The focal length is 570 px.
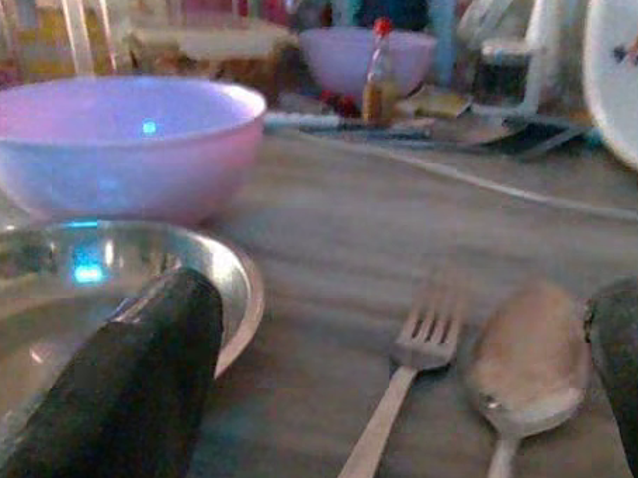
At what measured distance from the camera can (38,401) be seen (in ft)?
0.211

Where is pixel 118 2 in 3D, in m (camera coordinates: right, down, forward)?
(-0.167, -0.198, 0.504)

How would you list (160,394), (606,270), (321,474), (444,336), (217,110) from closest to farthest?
(160,394) → (321,474) → (444,336) → (606,270) → (217,110)

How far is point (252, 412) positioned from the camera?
18.5 cm

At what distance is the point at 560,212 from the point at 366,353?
19.2cm

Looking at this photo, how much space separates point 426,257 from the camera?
28.3 centimetres

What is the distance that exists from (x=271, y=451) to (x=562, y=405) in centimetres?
9.2

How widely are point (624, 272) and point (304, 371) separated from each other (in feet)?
0.573

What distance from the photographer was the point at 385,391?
0.194 metres

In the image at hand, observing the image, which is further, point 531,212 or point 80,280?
point 531,212

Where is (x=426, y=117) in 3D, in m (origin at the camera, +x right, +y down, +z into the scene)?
(0.103, -0.116, 0.543)

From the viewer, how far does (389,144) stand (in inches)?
18.24

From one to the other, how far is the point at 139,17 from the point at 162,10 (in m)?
0.033

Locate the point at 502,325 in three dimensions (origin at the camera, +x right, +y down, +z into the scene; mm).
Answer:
(70, 33, 210)

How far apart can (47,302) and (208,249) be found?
69mm

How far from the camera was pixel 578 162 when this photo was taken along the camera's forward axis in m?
0.428

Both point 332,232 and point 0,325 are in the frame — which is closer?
point 0,325

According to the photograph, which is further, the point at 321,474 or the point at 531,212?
the point at 531,212

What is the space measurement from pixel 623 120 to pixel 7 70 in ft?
1.721

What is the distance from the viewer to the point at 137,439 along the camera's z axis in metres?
0.068

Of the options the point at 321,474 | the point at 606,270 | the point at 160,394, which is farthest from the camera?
the point at 606,270

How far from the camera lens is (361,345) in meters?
0.217

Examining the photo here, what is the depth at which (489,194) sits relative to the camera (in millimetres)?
366
